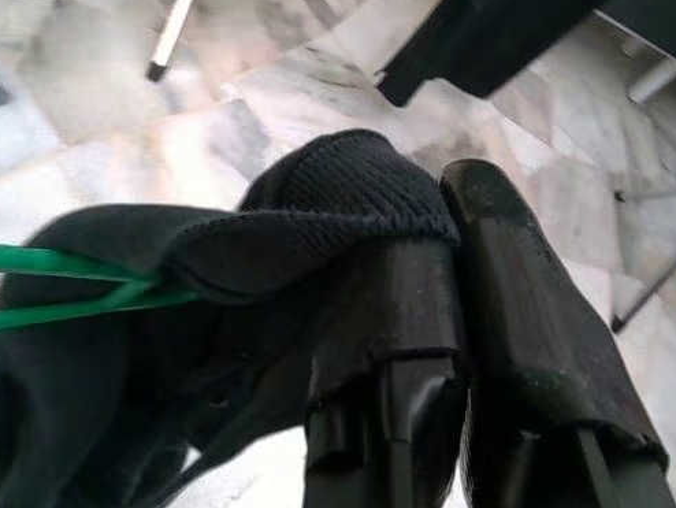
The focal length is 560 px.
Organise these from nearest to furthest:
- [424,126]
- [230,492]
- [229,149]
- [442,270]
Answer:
1. [442,270]
2. [230,492]
3. [229,149]
4. [424,126]

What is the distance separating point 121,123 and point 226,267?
90.6cm

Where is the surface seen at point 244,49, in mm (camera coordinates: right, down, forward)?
(-179, -394, 1059)

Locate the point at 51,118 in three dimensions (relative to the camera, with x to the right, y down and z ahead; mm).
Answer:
(-440, -209, 863)

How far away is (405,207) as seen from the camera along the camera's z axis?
69 mm

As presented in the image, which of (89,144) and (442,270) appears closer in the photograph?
(442,270)

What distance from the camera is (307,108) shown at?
105.7 cm

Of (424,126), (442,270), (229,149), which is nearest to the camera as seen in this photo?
(442,270)

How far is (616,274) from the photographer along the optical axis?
47.51 inches

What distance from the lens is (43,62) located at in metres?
0.892

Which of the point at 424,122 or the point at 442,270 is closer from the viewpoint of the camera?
the point at 442,270

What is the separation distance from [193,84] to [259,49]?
0.170 meters

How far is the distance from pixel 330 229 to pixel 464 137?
47.21 inches

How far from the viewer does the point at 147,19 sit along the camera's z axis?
1.001 metres

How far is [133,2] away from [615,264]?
3.716 ft

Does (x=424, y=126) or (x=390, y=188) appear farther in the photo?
(x=424, y=126)

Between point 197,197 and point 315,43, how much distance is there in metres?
0.467

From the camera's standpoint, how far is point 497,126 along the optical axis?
1271mm

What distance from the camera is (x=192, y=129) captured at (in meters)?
0.941

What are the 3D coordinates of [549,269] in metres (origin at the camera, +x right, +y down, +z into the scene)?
(0.025, 0.002, 0.065)

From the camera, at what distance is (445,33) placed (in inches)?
35.53

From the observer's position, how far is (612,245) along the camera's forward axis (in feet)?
4.098

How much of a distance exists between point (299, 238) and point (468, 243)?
0.022 m
